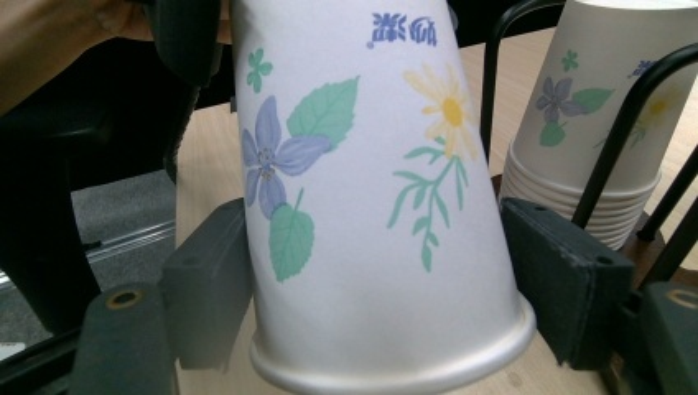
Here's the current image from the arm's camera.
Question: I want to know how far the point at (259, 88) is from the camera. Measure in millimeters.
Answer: Approx. 64 mm

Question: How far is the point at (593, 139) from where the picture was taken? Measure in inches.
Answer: Approx. 6.2 in

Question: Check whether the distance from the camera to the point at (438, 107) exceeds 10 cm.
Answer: No

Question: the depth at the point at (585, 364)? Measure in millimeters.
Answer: Approx. 65 mm

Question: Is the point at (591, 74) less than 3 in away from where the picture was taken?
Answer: No

